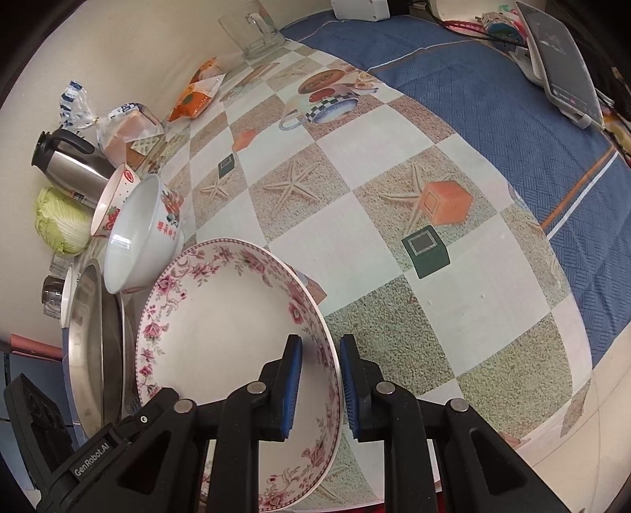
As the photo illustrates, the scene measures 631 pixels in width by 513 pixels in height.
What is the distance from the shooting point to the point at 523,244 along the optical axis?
0.099 m

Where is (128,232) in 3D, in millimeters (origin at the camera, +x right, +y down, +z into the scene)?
(-209, -50, 201)

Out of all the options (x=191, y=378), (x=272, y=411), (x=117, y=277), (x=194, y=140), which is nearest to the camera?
(x=272, y=411)

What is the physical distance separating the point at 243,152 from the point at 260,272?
5.54 inches

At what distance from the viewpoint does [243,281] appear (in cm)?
15.2

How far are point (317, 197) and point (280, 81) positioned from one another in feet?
0.675

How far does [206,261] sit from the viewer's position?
0.157 metres

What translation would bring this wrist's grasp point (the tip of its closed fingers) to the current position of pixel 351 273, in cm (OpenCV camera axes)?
(1.7, -3.9, 0.8)

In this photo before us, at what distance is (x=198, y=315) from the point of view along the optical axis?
166mm

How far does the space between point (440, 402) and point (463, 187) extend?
0.122 meters

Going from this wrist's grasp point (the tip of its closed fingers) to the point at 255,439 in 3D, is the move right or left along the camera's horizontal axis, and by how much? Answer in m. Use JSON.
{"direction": "left", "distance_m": 0.020}

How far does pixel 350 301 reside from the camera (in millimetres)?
133

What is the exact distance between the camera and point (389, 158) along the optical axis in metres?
0.143

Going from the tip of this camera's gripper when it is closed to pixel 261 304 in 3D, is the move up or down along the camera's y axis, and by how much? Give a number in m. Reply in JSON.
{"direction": "up", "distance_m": 0.021}

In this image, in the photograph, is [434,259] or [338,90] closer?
[434,259]

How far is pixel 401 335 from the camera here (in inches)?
4.66

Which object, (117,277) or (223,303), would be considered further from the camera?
(117,277)

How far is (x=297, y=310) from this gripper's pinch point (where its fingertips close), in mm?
23

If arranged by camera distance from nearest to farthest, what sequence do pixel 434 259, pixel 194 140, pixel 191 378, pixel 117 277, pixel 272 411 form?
pixel 272 411 → pixel 434 259 → pixel 191 378 → pixel 117 277 → pixel 194 140

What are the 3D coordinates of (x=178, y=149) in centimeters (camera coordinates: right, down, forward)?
(-21.1, -19.2, 27.9)

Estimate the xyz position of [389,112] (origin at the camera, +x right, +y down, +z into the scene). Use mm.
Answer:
(54, -130, 152)

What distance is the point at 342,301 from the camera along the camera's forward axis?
5.31 inches

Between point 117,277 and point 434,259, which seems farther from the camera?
point 117,277

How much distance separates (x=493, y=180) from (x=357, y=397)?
0.144 metres

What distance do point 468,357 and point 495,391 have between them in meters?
0.026

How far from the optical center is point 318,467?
0.089m

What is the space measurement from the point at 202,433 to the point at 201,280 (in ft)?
0.406
